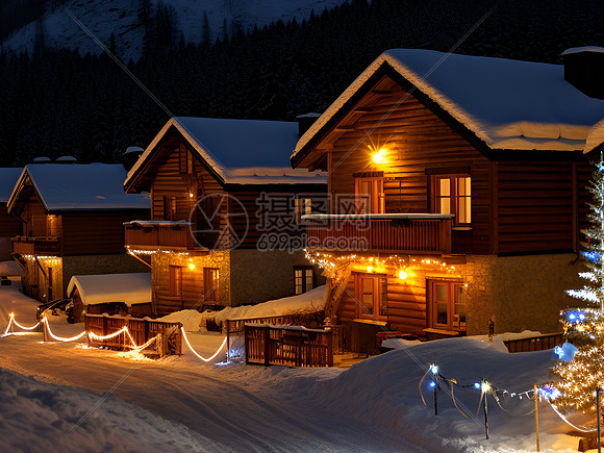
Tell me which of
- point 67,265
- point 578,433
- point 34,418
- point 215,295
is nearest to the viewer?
point 34,418

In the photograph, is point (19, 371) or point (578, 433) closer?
point (578, 433)

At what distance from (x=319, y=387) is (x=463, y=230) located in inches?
287

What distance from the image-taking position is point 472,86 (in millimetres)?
23334

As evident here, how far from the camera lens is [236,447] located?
12745 millimetres

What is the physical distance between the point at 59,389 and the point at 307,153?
15.8 m

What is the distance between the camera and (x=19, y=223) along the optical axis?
5405 centimetres

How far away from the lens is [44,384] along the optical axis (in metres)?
12.8

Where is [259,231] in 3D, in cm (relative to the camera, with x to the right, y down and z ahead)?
(-182, 22, 3146)

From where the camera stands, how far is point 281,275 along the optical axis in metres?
32.0

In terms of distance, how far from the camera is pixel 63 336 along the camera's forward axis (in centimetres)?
3070

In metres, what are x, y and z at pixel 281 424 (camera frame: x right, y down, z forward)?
(-0.41, 4.00, 14.78)

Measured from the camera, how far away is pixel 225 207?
31.0m

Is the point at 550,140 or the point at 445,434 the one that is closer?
the point at 445,434

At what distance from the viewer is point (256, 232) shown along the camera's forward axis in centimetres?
3136

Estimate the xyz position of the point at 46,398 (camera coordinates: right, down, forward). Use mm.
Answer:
(-3778, 2539, 10694)

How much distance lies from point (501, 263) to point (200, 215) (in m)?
14.7

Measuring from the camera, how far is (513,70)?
26.0 meters

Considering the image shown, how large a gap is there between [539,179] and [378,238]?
522 cm

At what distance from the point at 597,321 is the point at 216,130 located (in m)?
23.3

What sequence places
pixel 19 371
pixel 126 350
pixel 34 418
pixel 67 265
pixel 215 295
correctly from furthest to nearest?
1. pixel 67 265
2. pixel 215 295
3. pixel 126 350
4. pixel 19 371
5. pixel 34 418

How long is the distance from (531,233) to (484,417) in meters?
9.83

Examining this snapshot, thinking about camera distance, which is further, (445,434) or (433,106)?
(433,106)
